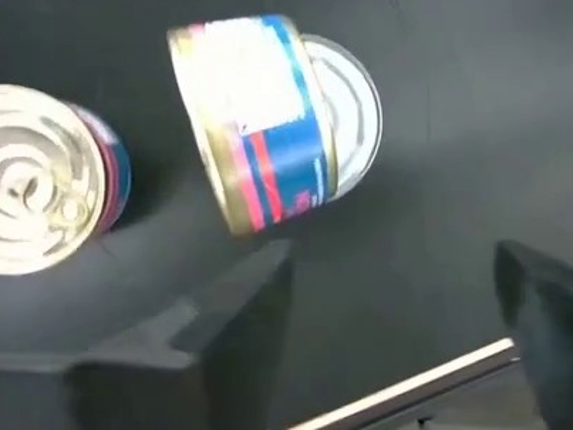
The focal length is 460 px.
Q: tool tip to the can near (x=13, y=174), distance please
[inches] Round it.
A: 8 inches
